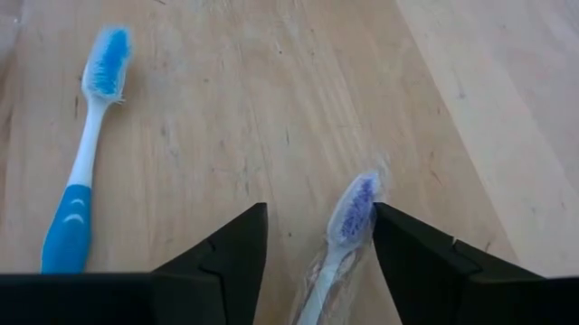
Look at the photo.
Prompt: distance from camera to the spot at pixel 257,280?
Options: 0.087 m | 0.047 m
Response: 0.087 m

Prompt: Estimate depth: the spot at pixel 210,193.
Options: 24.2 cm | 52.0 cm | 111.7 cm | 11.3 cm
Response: 11.3 cm

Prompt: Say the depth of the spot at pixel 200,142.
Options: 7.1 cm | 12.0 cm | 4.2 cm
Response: 12.0 cm

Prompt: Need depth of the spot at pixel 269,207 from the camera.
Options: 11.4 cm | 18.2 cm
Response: 11.4 cm

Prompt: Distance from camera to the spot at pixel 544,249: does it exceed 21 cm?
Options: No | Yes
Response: No

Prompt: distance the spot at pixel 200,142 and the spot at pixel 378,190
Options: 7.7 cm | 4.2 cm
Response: 7.7 cm

